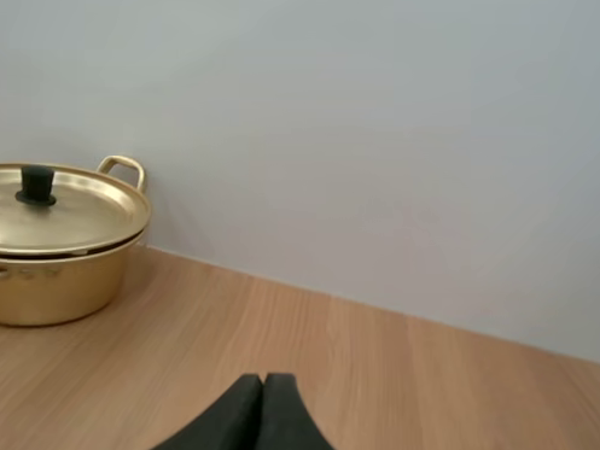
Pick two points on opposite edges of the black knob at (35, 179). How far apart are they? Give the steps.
True span ≈ 2.9 cm
Edges: (35, 165), (35, 204)
Span in pixels = 204 − 165 = 39 px
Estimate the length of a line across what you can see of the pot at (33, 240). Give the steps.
True span ≈ 11.9 cm
Edges: (36, 166), (47, 323)
Span in pixels = √((47 − 36)² + (323 − 166)²) = 157 px
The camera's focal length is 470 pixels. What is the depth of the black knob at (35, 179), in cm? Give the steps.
Distance = focal length × true span ÷ span in pixels = 470 × 2.9 ÷ 39 = 34.9 cm
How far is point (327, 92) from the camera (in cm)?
40.9
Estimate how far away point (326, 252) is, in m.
0.480
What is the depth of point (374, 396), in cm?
37.5
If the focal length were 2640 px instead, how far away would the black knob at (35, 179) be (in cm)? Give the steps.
Distance = focal length × true span ÷ span in pixels = 2640 × 2.9 ÷ 39 = 196.3 cm
